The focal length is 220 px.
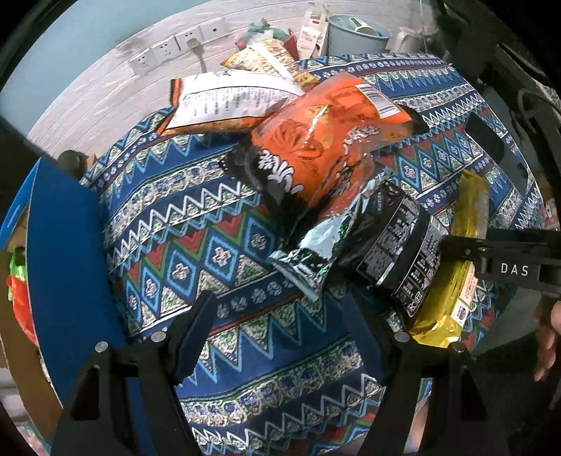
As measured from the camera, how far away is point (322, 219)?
6.27 inches

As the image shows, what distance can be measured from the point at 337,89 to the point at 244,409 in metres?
0.246

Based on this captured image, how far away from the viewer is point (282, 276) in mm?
170

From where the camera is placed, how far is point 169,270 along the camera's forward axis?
6.31 inches

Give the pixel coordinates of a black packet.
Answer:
(396, 245)

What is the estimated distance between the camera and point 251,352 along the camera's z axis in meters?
0.147

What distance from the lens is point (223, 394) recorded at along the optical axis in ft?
0.426

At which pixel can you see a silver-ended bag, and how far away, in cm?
[309, 253], 15.5 cm

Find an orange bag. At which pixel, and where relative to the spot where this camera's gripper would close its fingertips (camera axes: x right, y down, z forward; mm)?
(325, 140), offset (31, -98, -1)

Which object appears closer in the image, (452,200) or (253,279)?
(253,279)

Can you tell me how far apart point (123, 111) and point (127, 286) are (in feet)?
2.520

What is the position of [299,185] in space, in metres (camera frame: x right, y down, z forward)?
(0.013, -0.034, 0.140)

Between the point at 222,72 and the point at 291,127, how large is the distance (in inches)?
3.47

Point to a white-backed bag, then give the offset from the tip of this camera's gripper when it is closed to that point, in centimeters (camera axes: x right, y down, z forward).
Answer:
[228, 102], offset (-4.0, -14.0, 1.2)

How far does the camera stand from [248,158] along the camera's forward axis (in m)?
0.155

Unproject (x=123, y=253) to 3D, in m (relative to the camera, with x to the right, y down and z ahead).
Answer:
(-0.157, 0.018, 0.176)

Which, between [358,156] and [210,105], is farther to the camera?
[358,156]

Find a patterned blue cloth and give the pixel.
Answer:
[196, 245]

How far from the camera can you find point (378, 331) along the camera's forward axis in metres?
0.075

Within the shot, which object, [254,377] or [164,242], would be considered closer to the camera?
[254,377]

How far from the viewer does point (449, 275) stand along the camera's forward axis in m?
0.129

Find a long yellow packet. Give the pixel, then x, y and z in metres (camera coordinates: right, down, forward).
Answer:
(462, 266), at (0.147, 0.024, 0.125)

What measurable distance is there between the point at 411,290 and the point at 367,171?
0.351 feet
